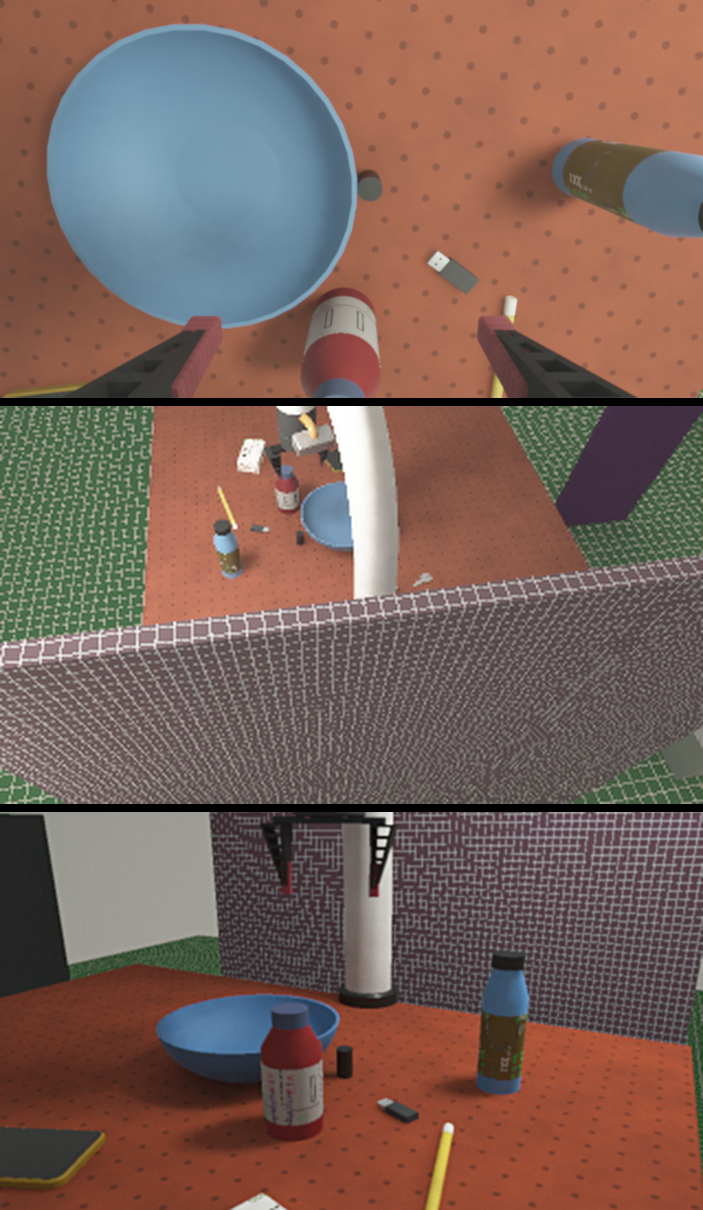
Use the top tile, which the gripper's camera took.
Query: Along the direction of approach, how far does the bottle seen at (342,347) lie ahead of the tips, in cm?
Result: 10.7 centimetres.
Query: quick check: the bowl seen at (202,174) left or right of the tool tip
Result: Left.
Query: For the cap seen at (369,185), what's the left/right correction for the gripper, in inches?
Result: Right by 0.5 inches.
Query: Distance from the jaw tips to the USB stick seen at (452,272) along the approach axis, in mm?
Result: 176 millimetres.
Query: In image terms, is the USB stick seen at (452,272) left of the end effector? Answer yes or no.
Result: No.
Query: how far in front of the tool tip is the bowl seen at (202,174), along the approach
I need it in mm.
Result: 183 millimetres.
